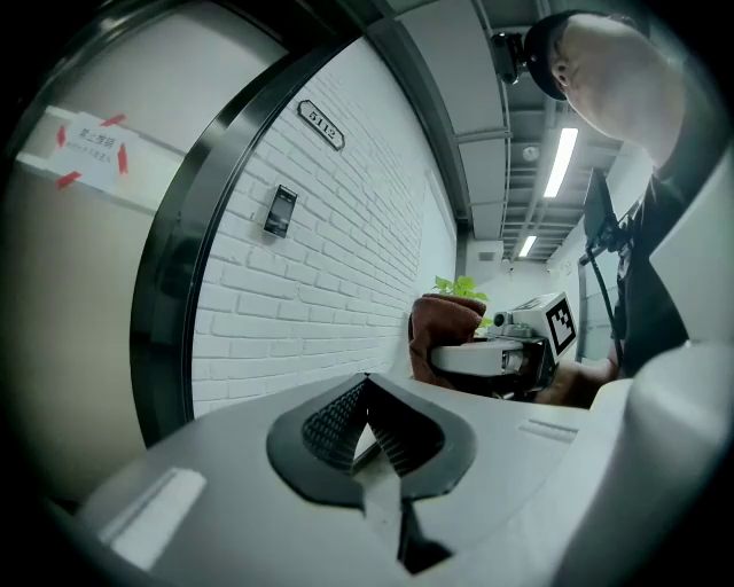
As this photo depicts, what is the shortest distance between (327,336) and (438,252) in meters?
1.976

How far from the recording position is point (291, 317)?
555mm

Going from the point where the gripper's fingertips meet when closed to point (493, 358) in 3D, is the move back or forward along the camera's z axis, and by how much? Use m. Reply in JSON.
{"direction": "forward", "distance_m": 0.031}

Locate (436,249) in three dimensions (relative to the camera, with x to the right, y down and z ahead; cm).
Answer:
(85.1, -54.2, 204.1)

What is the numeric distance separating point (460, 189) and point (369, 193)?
2806 mm

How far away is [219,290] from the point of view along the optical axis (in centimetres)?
36.5

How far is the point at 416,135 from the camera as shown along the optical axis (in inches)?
56.65

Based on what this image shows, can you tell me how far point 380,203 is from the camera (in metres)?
0.939

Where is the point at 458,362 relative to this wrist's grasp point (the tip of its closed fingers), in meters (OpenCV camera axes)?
(0.079, 0.015, 0.040)

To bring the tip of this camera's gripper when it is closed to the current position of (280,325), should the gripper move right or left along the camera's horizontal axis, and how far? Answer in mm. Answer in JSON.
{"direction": "left", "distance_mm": 292}

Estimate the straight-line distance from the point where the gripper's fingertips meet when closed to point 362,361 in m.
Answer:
0.876

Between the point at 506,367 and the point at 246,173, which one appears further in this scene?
the point at 246,173

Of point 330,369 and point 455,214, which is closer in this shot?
point 330,369

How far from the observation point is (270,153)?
1.350 feet

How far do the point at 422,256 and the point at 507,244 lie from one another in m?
3.950

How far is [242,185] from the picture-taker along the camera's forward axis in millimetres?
373

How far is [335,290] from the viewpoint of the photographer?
71.6 cm

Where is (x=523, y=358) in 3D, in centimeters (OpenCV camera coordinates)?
(16.4, 7.0, 14.0)

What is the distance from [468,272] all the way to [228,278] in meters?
4.211

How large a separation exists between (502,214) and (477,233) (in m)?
0.891

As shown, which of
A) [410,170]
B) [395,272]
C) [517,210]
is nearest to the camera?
[395,272]

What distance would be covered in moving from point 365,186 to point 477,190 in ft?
7.838

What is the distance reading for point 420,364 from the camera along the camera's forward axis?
16.4 centimetres

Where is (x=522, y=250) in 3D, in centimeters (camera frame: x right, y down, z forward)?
(405.8, -111.4, 360.0)

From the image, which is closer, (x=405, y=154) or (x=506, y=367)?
(x=506, y=367)

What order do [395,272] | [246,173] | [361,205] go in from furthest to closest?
[395,272] > [361,205] > [246,173]

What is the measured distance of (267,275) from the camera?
1.559ft
